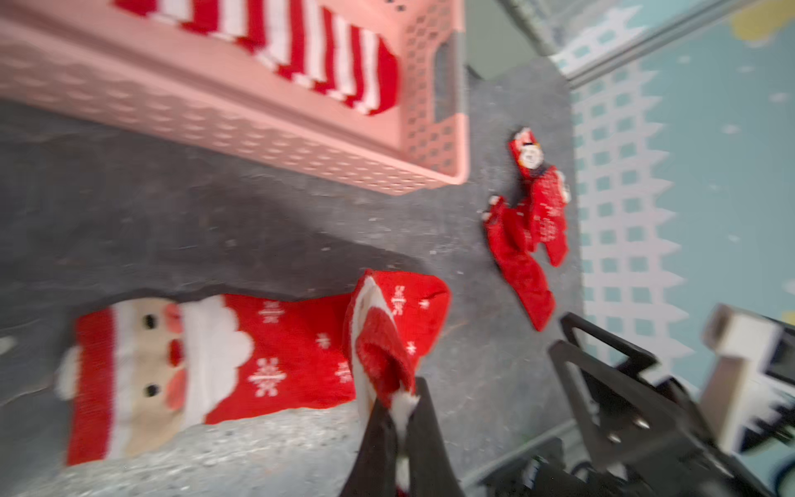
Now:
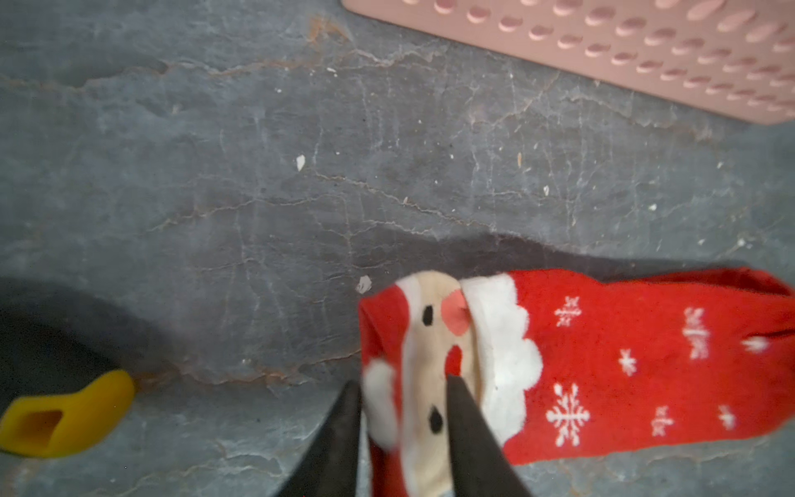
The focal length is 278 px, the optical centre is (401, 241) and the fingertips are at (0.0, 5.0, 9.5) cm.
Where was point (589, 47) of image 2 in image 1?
[240, 147]
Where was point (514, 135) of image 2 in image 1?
[196, 202]
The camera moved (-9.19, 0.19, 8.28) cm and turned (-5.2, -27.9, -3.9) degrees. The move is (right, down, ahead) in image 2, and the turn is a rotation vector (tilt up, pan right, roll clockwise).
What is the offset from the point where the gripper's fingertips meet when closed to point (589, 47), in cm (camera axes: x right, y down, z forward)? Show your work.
In image 1: (240, 147)
Lens distortion: small
Corrected for the turn = (240, 147) rotated by (5.2, 27.9, 3.9) degrees = (395, 127)
Shift in x = 395 - 589 = -194 px
Pixels from centre = 395 - 401 = -6 px
Depth = (focal length * move right - pixels from centre * move ahead) / shift = (278 * (-9.19) - (-6) * 8.28) / (-194) = (-2554.82 - (-49.68)) / (-194) = -2505.14 / (-194) = 12.9 cm
Right of the camera ~ 8.7 cm
Down from the camera ~ -8.4 cm
From the fingertips = (right, down, depth) - fingertips = (8.7, -8.4, 12.9) - (0.0, 5.0, 9.5) = (8.7, -13.4, 3.4) cm
If I closed now, would that point be between the fingertips? no
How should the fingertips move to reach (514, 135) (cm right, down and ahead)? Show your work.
In image 1: (196, 202)
Lens distortion: small
Corrected for the turn = (196, 202) rotated by (5.2, 27.9, 3.9) degrees = (361, 178)
Shift in x = 361 - 514 = -153 px
Pixels from centre = 361 - 401 = -40 px
Depth = (focal length * move right - pixels from centre * move ahead) / shift = (278 * (-9.19) - (-40) * 8.28) / (-153) = (-2554.82 - (-331.2)) / (-153) = -2223.62 / (-153) = 14.5 cm
Right of the camera ~ 5.9 cm
Down from the camera ~ -5.2 cm
From the fingertips = (right, down, depth) - fingertips = (5.9, -5.2, 14.5) - (0.0, 5.0, 9.5) = (5.9, -10.2, 5.0) cm
If I closed now, would that point be between the fingertips? no
